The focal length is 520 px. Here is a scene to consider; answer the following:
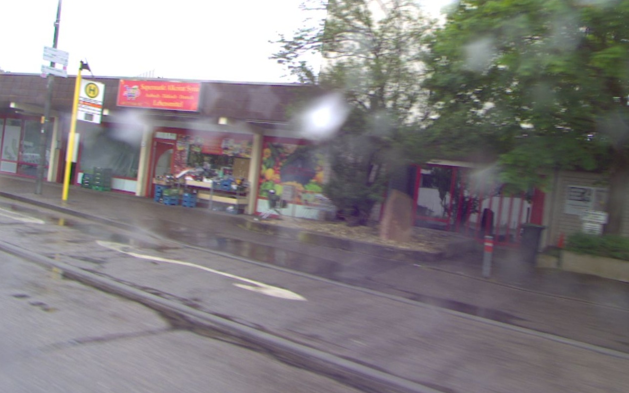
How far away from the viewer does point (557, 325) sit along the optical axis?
7.43m

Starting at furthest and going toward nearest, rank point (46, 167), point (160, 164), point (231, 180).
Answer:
point (46, 167) → point (160, 164) → point (231, 180)

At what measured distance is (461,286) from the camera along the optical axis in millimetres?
9685

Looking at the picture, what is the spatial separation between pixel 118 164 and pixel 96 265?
565 inches

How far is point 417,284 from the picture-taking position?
9458 millimetres

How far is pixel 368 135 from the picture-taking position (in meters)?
12.5

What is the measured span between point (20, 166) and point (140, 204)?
1032 centimetres

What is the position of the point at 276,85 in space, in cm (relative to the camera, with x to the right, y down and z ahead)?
(-110, -316, 1551)

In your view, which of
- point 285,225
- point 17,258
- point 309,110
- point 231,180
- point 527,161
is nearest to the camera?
point 17,258

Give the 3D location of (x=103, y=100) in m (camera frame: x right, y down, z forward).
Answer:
(-6.47, -2.82, 16.36)

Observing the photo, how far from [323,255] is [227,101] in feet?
23.0

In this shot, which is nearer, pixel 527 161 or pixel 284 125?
pixel 527 161

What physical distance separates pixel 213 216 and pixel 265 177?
9.14 ft

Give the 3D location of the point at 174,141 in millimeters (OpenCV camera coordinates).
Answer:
(-5323, -2002, 20169)

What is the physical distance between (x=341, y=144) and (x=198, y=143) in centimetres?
648

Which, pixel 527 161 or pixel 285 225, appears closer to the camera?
pixel 527 161

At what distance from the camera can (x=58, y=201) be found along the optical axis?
1524cm

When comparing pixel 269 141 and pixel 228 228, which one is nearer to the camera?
pixel 228 228

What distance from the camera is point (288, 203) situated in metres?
16.5

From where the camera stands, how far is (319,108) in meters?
12.6

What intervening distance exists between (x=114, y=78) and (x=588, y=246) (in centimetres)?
1584

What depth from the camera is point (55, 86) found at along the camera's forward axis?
19956 millimetres

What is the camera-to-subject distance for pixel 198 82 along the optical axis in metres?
16.8
